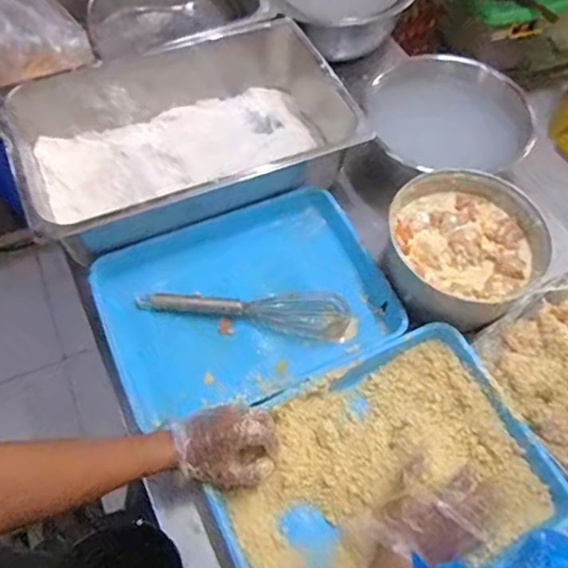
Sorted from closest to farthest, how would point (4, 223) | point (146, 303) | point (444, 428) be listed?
point (444, 428) → point (146, 303) → point (4, 223)

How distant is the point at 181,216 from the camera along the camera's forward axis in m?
0.854

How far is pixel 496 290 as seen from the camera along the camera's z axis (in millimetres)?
783

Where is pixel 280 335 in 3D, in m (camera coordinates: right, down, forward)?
(-0.005, 0.077, 0.821)

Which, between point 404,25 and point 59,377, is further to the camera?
point 404,25

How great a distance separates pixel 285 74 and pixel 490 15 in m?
1.246

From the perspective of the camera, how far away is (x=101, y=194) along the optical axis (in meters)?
0.924

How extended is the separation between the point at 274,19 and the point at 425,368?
66.1 centimetres

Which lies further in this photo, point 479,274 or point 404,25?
point 404,25

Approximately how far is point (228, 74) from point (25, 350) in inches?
49.00

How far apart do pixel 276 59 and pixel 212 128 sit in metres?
0.173

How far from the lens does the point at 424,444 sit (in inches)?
28.01

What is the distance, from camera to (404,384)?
30.34 inches

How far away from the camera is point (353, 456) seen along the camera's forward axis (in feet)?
2.386

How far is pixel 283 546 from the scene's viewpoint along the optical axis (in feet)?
2.204

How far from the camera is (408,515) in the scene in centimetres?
64.5

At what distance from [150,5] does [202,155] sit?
378mm

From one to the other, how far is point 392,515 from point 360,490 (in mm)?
61

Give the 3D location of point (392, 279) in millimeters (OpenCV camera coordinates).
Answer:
(170, -7, 860)

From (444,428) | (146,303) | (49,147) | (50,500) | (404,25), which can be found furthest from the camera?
(404,25)

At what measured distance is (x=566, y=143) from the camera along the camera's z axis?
201.3 centimetres

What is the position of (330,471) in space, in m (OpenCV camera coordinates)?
(0.061, 0.245, 0.714)
